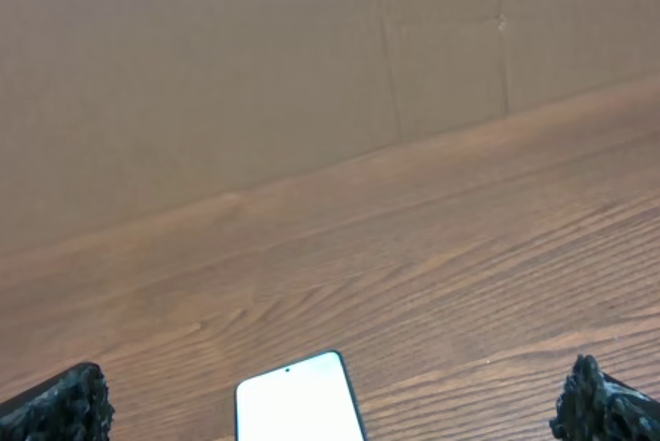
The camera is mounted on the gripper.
Operator: In the image, to point at the phone @ (x=301, y=428), up or down for the end effector?
Robot: Down.
Operator: If the hand keeps moving straight where it points, how far until the fingertips are level with the phone @ (x=301, y=428)?
Robot: 12.7 cm.
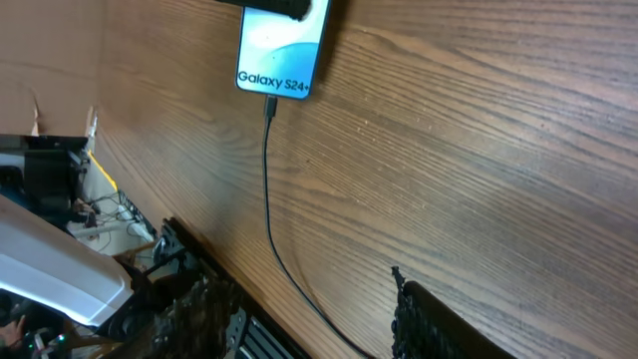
Operator: In the image, to point at the phone @ (x=280, y=45), up or down for the end effector?
Robot: Up.
Operator: If the hand keeps moving straight where it points, how far until the fingertips are level with the phone @ (x=280, y=45)?
Robot: 25.6 cm.
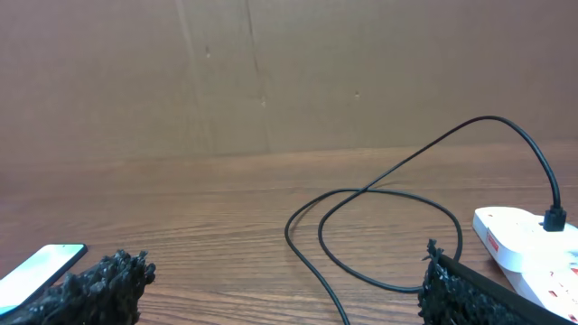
Operator: In the image, to point at the phone @ (x=37, y=273), up or down for the end effector?
Robot: Down.
Operator: If the hand keeps moving straight where it points, how far until the fingertips are level with the power strip @ (x=535, y=253)?
Robot: 12.9 cm.
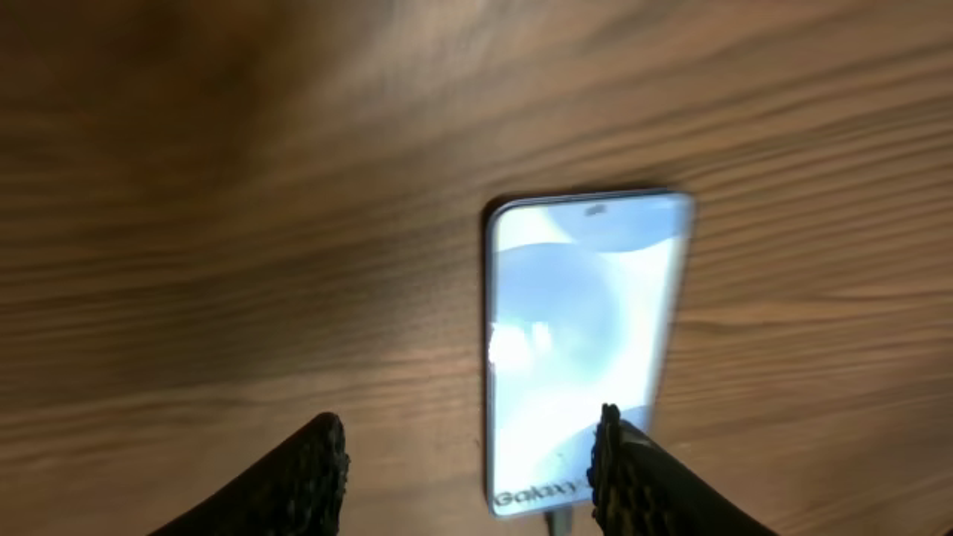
Operator: If the hand keeps moving straight where it points, how far until the fingertips are level with the phone @ (x=584, y=250)?
Robot: 8.7 cm.
